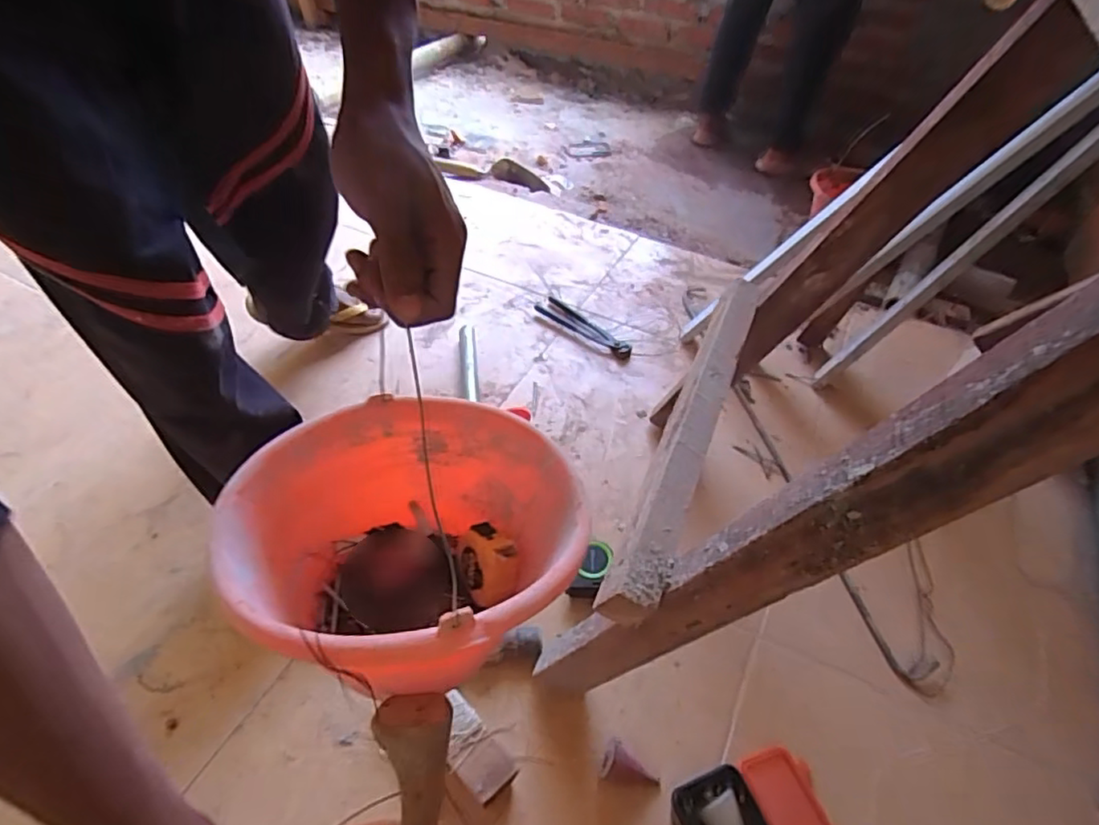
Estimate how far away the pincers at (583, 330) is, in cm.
119.5
